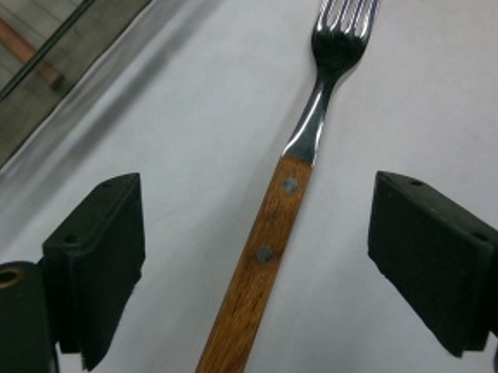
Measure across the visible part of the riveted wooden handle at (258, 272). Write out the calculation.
Actual size ≈ 1.4 cm
Edges: (237, 264), (273, 278)
Size in pixels = √((273 - 237)² + (278 - 264)²) = 39 px
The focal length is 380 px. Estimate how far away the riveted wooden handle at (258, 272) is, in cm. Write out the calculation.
Distance = focal length × actual size / size in pixels = 380 × 1.4 / 39 = 13.6 cm
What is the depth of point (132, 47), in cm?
16.5
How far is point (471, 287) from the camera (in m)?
0.067
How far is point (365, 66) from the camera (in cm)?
16.2
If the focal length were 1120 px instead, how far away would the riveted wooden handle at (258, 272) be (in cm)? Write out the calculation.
Distance = focal length × actual size / size in pixels = 1120 × 1.4 / 39 = 40.2 cm
